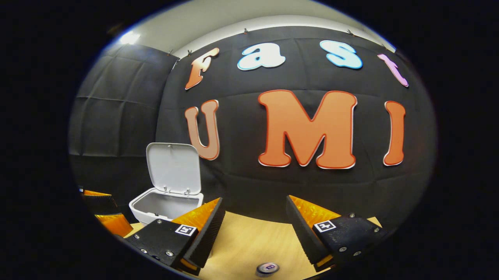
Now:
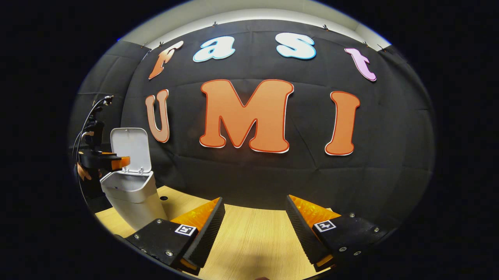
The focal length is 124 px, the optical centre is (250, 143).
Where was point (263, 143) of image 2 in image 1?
[330, 159]
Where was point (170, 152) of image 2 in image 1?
[219, 171]
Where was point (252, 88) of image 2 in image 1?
[317, 100]
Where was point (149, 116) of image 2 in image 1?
[191, 130]
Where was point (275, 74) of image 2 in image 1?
[335, 85]
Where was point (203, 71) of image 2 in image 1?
[254, 81]
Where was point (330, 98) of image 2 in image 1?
[384, 109]
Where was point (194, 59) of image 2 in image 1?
[239, 67]
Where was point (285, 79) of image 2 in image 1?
[348, 91]
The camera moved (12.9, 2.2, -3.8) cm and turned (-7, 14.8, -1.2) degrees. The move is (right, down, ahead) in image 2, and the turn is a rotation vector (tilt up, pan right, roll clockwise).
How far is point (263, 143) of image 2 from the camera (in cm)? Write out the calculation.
Same point in image 1: (330, 159)
Lens distortion: too large to triangulate
Estimated depth ≈ 45.3 cm
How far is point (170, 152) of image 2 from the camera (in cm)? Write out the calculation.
Same point in image 1: (219, 171)
Lens distortion: too large to triangulate
Estimated depth ≈ 55.5 cm
